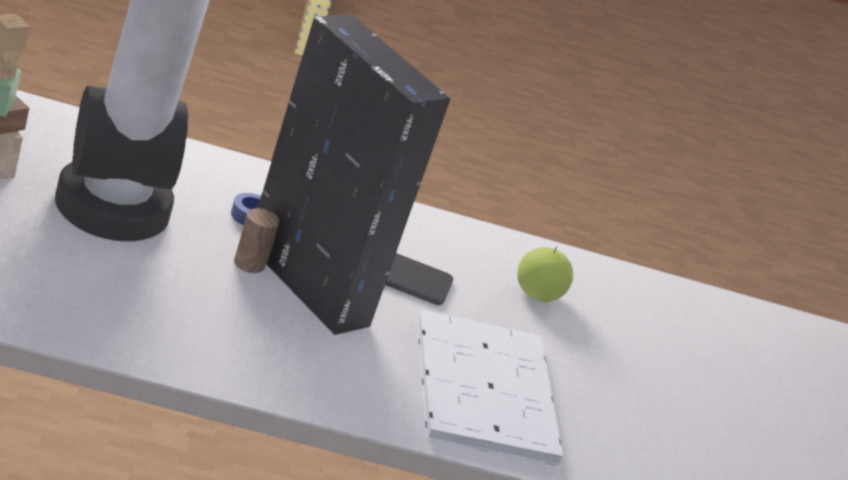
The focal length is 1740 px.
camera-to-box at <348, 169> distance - 1.94 metres
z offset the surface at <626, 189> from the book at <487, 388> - 2.19 metres
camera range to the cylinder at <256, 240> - 2.03 metres
